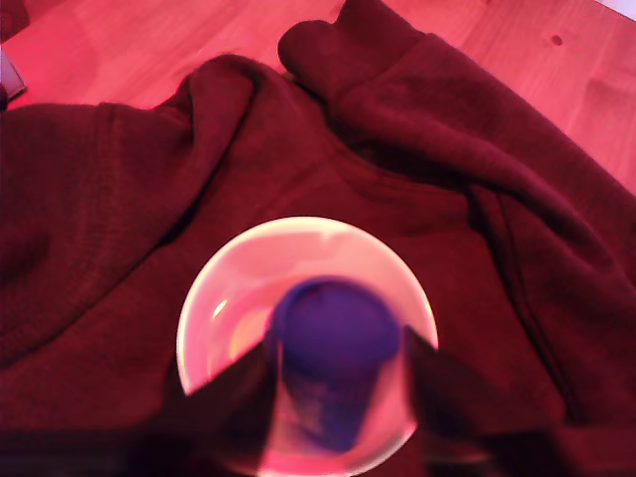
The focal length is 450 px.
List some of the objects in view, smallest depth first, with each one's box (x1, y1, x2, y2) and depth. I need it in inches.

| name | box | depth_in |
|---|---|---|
| white bowl | [177, 217, 438, 477] | 6.4 |
| dark red sweatshirt | [0, 0, 636, 428] | 9.3 |

